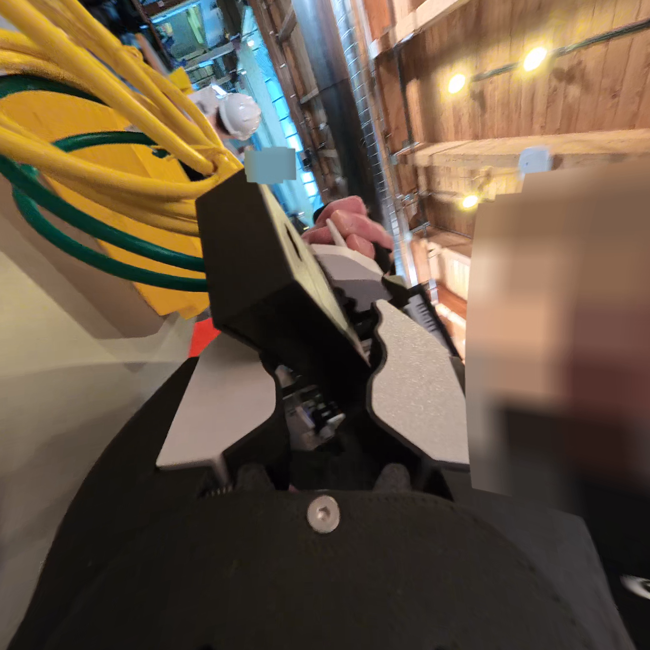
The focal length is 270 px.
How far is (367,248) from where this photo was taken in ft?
0.614

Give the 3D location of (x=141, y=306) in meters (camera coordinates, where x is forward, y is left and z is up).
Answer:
(0.352, 0.237, 0.024)

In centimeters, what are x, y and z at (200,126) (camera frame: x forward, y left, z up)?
(12.8, 5.8, 9.4)

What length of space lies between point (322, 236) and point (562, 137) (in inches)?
126.08

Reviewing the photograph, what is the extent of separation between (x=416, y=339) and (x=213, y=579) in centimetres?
8.3

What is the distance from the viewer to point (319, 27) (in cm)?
333.4

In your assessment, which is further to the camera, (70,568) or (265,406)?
(265,406)

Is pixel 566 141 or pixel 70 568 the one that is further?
pixel 566 141

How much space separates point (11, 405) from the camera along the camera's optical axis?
169mm

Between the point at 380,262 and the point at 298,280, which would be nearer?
the point at 298,280

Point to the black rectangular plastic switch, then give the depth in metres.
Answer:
[260,267], 0.073 metres

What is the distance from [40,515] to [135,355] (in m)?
0.165

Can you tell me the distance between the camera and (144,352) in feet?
1.032

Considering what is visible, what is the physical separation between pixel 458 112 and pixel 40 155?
4.215m

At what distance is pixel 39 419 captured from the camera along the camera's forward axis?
18.0cm

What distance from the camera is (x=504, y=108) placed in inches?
103.72

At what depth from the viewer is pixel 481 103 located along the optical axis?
2838mm

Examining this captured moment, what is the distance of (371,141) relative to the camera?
3.627 metres
